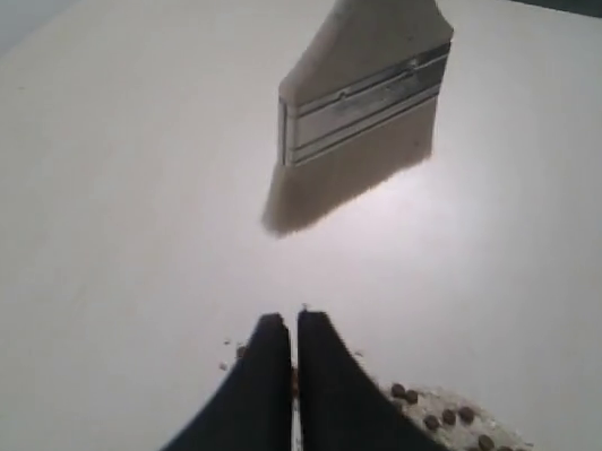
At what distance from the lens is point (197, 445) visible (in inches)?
2.82

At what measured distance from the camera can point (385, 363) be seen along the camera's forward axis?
1.108 ft

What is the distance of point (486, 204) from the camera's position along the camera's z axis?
47.1 cm

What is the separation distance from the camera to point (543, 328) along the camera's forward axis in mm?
377

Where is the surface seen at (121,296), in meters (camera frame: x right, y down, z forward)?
(-0.111, 0.044, 0.346)

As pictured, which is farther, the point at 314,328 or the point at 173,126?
the point at 173,126

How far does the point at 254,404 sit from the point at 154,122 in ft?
1.45

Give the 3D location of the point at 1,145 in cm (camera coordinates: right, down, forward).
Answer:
(-23.7, -6.4, 43.6)

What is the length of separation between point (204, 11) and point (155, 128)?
0.898ft

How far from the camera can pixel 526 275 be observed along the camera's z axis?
0.41 meters

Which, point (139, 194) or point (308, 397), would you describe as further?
point (139, 194)

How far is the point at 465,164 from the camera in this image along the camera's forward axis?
0.51 metres

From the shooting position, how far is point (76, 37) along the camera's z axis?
23.03 inches

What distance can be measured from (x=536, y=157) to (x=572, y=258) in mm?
138

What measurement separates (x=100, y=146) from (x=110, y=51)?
0.567 ft

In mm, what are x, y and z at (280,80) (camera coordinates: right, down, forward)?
(-22, -152, 581)

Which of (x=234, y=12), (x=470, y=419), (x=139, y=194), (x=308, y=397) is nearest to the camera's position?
(x=308, y=397)

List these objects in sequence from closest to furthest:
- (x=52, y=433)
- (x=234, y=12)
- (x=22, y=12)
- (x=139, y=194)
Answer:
(x=52, y=433), (x=139, y=194), (x=22, y=12), (x=234, y=12)

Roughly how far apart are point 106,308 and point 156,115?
0.22 metres

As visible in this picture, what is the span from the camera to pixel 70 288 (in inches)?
13.57

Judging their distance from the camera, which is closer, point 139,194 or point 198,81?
point 139,194

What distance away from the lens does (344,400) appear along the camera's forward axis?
82 millimetres
